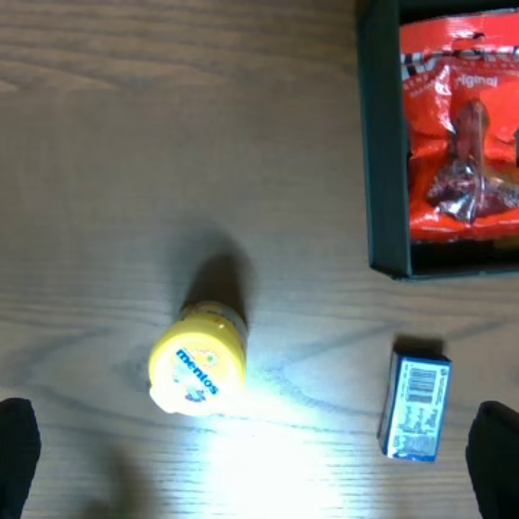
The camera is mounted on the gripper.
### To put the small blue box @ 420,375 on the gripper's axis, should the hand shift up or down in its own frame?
down

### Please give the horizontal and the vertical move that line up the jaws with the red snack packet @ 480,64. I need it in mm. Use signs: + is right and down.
(143, -54)

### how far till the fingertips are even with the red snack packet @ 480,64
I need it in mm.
240

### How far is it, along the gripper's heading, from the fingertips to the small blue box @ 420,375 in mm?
193

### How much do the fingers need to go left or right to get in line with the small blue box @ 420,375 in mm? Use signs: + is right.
123

